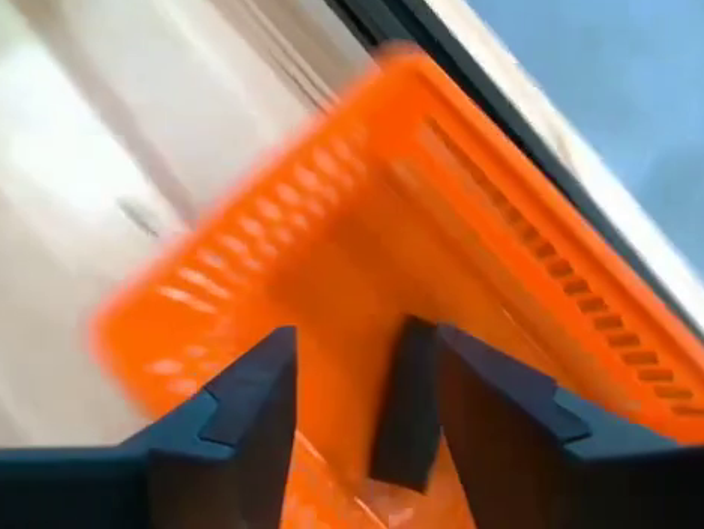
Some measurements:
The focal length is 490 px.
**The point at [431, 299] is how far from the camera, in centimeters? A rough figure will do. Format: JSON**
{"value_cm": 18}

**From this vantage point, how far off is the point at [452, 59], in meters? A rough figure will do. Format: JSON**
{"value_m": 0.17}

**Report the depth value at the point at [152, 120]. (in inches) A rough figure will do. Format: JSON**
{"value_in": 7}

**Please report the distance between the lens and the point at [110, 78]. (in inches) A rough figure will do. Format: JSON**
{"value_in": 7}

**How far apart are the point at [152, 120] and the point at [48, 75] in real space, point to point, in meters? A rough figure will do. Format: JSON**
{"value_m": 0.04}

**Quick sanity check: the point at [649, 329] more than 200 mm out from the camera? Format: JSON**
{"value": false}

